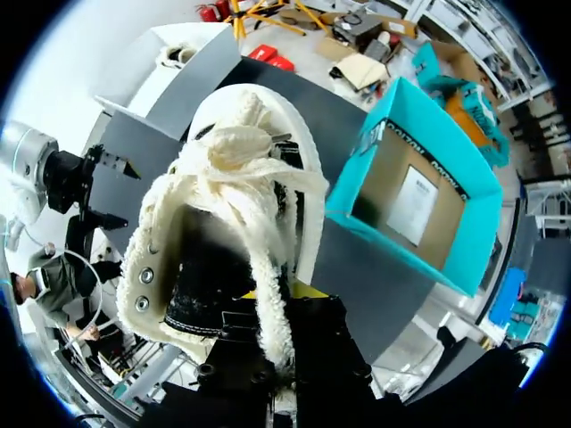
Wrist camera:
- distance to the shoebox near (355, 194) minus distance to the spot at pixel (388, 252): -151 mm
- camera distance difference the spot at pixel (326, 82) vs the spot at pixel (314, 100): 742 mm
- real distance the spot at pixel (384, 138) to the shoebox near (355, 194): 261 mm
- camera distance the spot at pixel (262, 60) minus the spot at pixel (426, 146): 721 mm
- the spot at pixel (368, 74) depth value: 924 mm
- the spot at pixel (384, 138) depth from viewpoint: 380 mm
